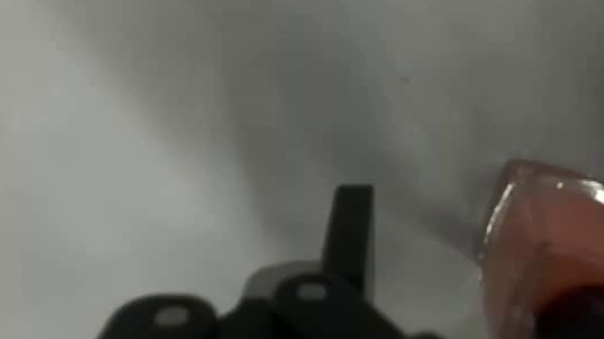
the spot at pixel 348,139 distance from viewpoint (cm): 17.4
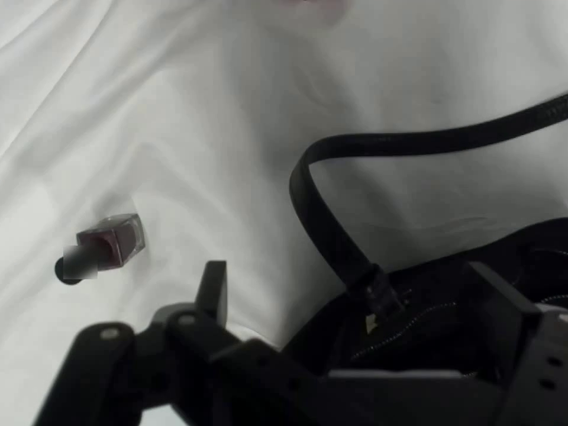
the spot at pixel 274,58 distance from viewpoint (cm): 27.8
